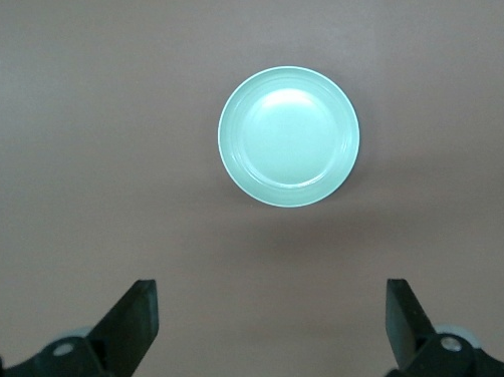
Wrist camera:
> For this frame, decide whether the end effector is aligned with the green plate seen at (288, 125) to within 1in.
no
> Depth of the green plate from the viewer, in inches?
21.8in
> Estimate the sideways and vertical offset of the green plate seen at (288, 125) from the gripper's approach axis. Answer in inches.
left by 0.1in, up by 1.9in
